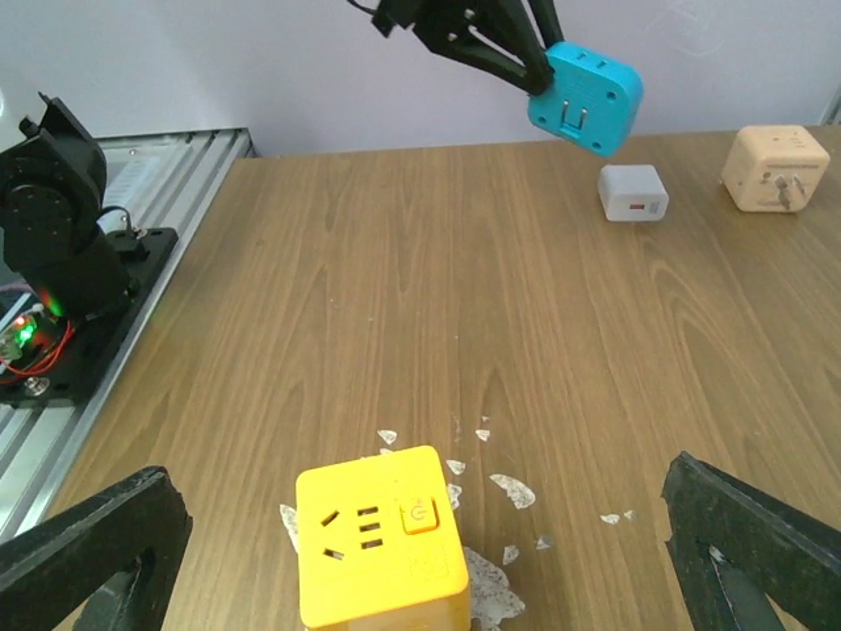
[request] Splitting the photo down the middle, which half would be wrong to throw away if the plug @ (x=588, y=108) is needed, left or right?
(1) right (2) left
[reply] 1
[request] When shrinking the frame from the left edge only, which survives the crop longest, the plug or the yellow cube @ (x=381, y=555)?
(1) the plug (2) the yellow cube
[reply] 1
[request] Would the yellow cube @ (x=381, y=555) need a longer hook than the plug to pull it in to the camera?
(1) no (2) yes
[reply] 1
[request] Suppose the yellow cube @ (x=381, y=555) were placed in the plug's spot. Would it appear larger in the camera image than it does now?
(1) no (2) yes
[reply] 1
